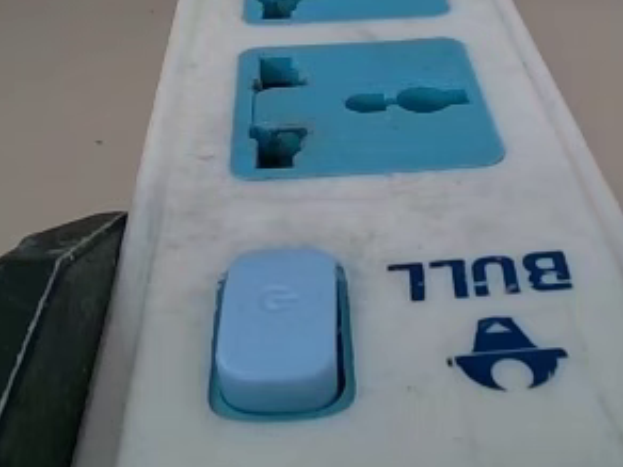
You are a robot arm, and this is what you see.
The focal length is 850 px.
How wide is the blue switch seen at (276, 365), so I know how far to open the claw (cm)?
1.1
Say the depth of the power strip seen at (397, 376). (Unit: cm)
7.2
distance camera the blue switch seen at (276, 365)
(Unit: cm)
6.9
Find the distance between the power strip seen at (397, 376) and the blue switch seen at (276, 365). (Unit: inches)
0.4
